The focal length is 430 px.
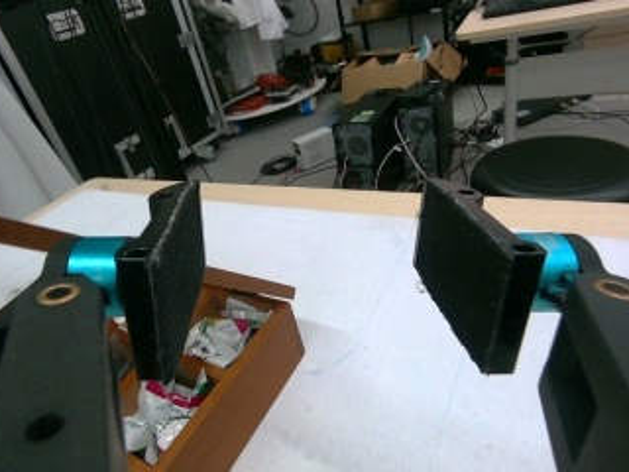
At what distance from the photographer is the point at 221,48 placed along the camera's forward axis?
288.4 centimetres

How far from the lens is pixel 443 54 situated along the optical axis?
7.340ft

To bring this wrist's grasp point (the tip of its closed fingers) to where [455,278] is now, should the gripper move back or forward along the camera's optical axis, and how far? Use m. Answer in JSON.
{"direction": "back", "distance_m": 0.018}

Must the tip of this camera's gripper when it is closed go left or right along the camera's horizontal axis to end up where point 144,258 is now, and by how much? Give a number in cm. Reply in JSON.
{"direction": "left", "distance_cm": 2.9}

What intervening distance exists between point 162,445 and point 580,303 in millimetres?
214

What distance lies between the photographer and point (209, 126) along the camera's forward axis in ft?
9.154

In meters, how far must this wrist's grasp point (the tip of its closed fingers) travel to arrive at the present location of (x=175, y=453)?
0.158

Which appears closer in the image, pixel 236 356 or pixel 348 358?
pixel 236 356

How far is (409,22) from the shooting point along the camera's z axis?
9.756 feet

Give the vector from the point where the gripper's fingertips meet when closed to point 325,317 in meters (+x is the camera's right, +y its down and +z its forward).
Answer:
(0.009, 0.059, 0.231)

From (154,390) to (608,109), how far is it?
235.6 centimetres

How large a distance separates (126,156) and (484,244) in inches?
94.11

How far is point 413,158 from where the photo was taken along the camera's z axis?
1.752 meters

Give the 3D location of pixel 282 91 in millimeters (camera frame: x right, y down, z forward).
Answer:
(-238, -1039, 3060)

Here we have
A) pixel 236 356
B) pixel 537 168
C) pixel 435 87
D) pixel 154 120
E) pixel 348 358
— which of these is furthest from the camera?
pixel 435 87

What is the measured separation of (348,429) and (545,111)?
7.393 ft

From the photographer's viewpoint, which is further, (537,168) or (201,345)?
(537,168)

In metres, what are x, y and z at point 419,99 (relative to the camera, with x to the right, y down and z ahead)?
(0.403, -0.531, 1.697)

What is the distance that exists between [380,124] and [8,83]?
5.151 feet

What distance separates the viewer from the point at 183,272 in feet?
0.301

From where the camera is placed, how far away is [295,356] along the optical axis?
11.93 inches

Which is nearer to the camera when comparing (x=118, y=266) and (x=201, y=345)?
(x=118, y=266)

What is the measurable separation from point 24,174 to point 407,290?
2.012 meters

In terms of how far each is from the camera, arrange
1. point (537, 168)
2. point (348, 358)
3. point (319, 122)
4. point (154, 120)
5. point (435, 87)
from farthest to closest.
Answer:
point (319, 122) > point (435, 87) > point (154, 120) > point (537, 168) > point (348, 358)

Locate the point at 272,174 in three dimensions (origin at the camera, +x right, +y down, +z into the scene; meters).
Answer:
(-0.235, -0.338, 2.324)

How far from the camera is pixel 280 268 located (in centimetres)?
41.1

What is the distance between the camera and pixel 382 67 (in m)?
2.294
